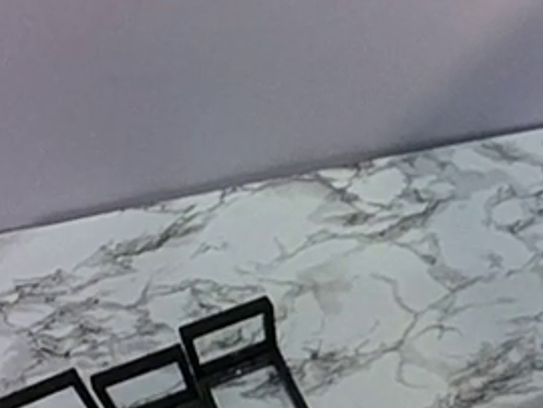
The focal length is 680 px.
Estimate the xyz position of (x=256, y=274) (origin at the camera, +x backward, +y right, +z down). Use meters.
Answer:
(-0.592, -0.013, 0.061)

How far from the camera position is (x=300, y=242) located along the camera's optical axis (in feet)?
2.007

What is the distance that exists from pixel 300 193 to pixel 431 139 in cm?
14.7

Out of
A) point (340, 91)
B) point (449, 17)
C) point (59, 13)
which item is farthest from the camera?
point (340, 91)

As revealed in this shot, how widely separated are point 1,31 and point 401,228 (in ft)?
1.253

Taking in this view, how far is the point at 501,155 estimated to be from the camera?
670mm

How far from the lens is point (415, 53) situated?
584mm

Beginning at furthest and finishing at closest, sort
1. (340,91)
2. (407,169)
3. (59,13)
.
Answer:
(407,169) > (340,91) > (59,13)

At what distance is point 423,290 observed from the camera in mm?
571

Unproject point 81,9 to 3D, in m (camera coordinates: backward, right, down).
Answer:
(-0.485, -0.143, -0.144)

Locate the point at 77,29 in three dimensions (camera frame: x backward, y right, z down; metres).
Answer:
(-0.496, -0.148, -0.131)

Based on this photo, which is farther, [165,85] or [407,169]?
[407,169]

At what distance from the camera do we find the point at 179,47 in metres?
0.530

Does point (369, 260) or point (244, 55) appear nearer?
point (244, 55)

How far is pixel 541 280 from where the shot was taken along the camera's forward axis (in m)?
0.570

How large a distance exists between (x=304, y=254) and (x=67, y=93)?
24.6 centimetres

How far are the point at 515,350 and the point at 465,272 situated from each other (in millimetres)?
86

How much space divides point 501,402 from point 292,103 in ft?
1.014

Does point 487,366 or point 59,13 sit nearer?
point 59,13

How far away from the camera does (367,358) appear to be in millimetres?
533

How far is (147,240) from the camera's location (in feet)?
2.035

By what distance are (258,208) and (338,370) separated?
18.2 centimetres

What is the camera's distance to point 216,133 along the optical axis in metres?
0.609
